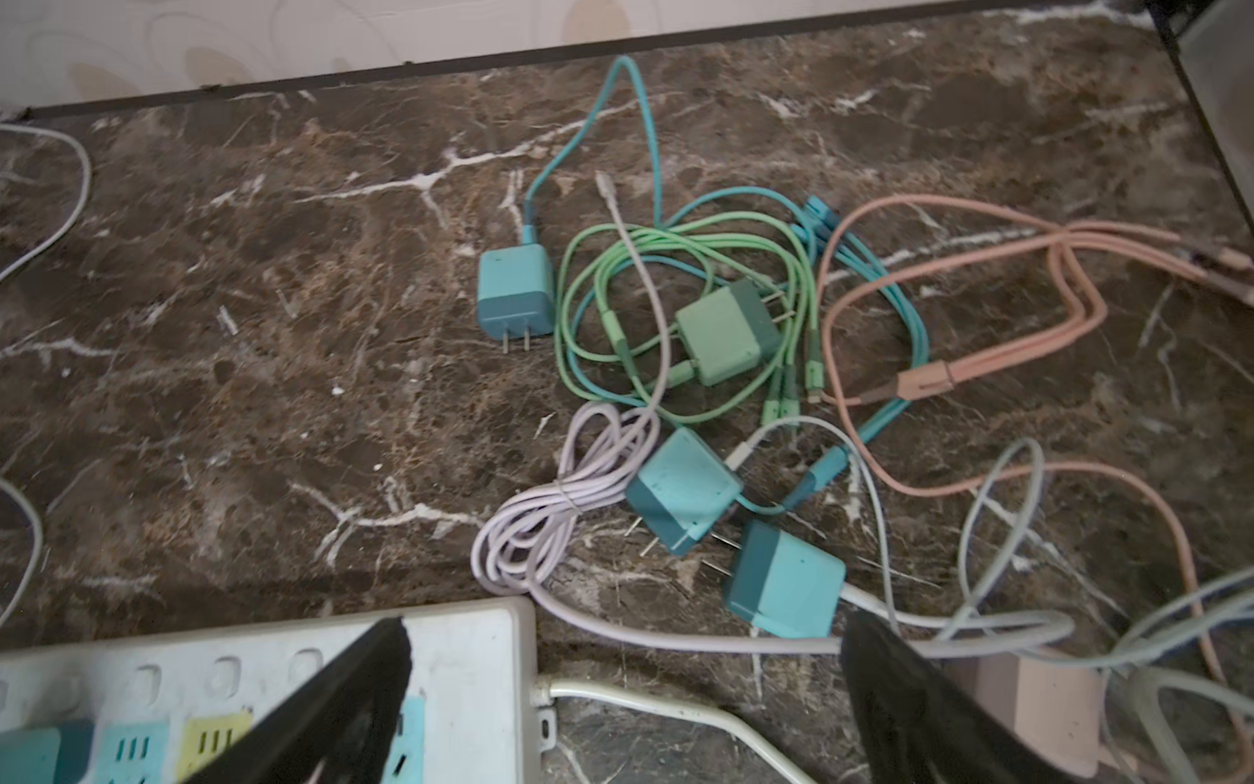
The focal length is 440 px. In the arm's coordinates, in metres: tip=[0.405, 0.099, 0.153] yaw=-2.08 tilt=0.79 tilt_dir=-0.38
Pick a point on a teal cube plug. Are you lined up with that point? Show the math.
Teal cube plug: pixel (781, 592)
Going straight down, the gripper lands at: (657, 581)
Offset right in the image ≈ 0.057 m
Offset up in the image ≈ -0.003 m
Image right, in the arm's axes = (cos(yaw), sin(yaw)) = (cos(-2.08), sin(-2.08)) = (-0.487, -0.873)
Image up, in the arm's axes = (-sin(yaw), cos(yaw)) = (0.873, -0.487)
Move = offset right * image right + offset up * image up = 0.057 * (-0.487, -0.873) + (-0.003) * (0.873, -0.487) = (-0.030, -0.048) m
Goal = tip + move = (0.405, 0.099) + (-0.030, -0.048) = (0.375, 0.051) m
Length of the move = sqrt((-0.030)^2 + (-0.048)^2) = 0.057 m
Lined up (within 0.02 m)? 0.057 >= 0.02, so no
